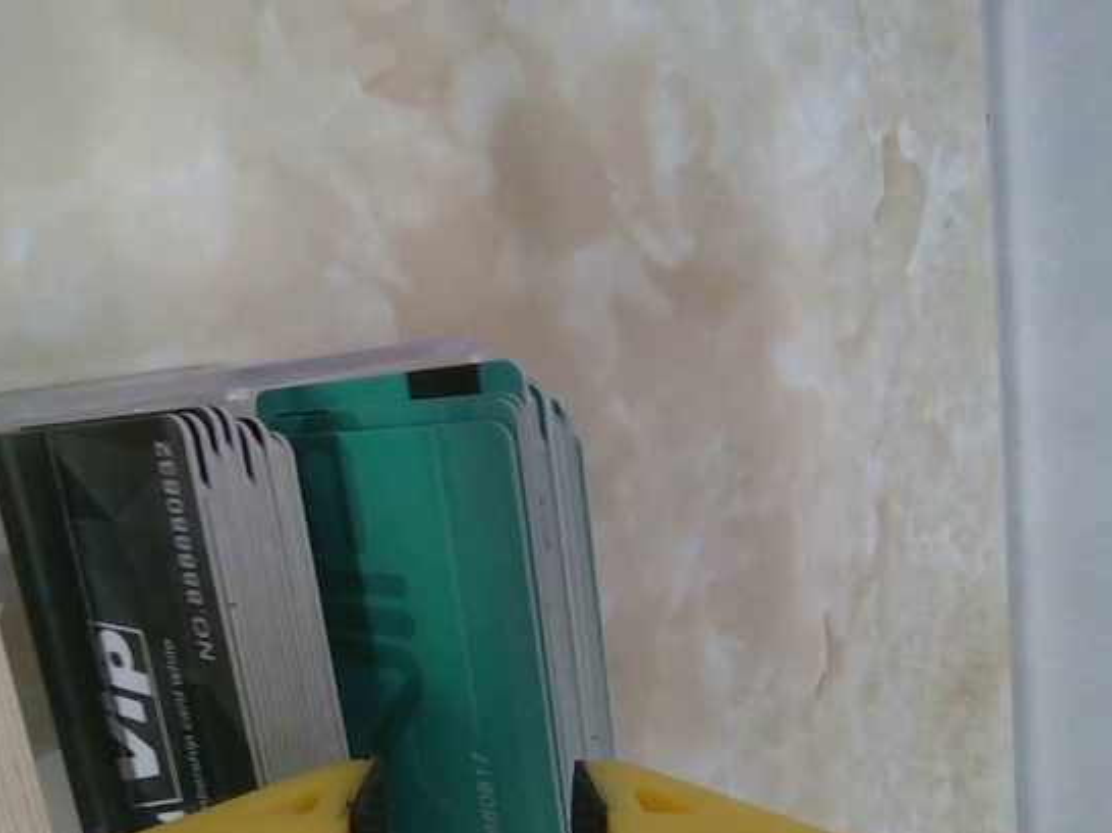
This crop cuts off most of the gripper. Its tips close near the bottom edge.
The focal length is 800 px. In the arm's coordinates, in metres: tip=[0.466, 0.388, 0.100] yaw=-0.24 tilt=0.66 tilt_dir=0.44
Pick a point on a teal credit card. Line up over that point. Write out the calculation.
Teal credit card: pixel (416, 500)
Where the gripper would land: (364, 719)
Error right in the picture: about 0.003 m
Error up in the picture: about 0.034 m
Picture right, in the arm's axes = (cos(yaw), sin(yaw)) = (cos(-0.24), sin(-0.24)) = (0.971, -0.238)
Picture up, in the arm's axes = (-sin(yaw), cos(yaw)) = (0.238, 0.971)
Move = error right * picture right + error up * picture up = 0.003 * (0.971, -0.238) + 0.034 * (0.238, 0.971) = (0.011, 0.032) m
Goal = tip + move = (0.466, 0.388) + (0.011, 0.032) = (0.477, 0.420) m
Length of the move = sqrt(0.011^2 + 0.032^2) = 0.034 m
Lined up to begin with (within 0.02 m)? 0.034 >= 0.02, so no
